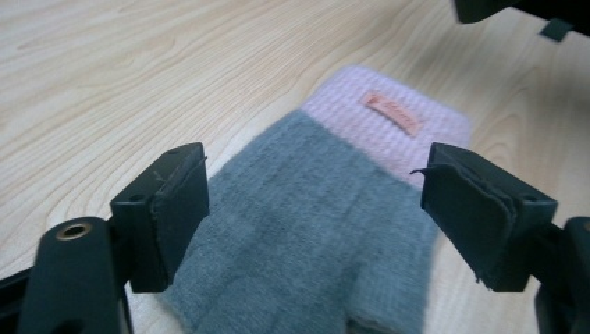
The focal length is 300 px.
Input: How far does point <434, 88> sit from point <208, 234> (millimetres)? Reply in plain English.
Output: The distance from point <208, 234> to point <434, 88> is 196 mm.
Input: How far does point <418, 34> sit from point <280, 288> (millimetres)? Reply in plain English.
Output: The distance from point <280, 288> to point <418, 34> is 260 mm.
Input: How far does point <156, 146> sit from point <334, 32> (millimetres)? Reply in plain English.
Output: The distance from point <334, 32> to point <156, 146> is 181 mm.
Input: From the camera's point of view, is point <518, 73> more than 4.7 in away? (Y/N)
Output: Y.
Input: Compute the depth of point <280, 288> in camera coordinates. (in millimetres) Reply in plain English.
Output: Point <280, 288> sits 124 mm from the camera.
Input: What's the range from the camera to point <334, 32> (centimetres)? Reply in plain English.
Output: The distance between the lens and point <334, 32> is 26.3 cm.
